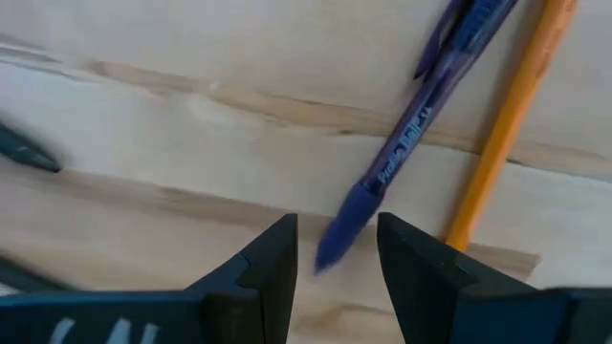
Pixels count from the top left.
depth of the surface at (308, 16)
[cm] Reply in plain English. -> Maybe 8.9 centimeters.
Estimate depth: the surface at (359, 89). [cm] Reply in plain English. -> About 9.8 centimeters from the camera.
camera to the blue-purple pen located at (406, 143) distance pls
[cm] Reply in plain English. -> About 10.2 centimeters.
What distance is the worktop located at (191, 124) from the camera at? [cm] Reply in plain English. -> Estimated at 10.5 centimeters.
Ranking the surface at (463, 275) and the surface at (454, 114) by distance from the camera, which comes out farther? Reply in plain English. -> The surface at (454, 114), by depth.
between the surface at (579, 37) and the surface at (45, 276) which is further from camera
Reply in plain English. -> The surface at (45, 276) is further away.
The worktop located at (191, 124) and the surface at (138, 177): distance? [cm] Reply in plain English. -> Approximately 3.1 centimeters.
